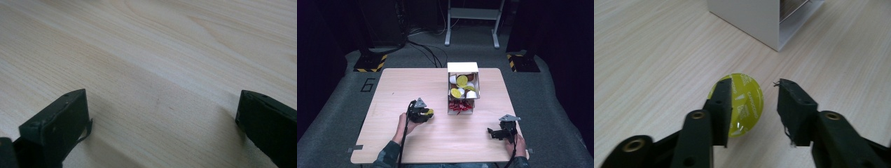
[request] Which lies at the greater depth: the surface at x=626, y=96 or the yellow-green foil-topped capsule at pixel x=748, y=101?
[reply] The surface at x=626, y=96.
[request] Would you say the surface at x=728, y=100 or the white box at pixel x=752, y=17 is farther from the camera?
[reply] The white box at pixel x=752, y=17.
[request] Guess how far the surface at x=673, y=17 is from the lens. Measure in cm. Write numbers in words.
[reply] Twenty-three centimetres.
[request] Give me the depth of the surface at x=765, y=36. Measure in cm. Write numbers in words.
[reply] Nineteen centimetres.
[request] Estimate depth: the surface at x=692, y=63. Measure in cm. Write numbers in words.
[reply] Nineteen centimetres.
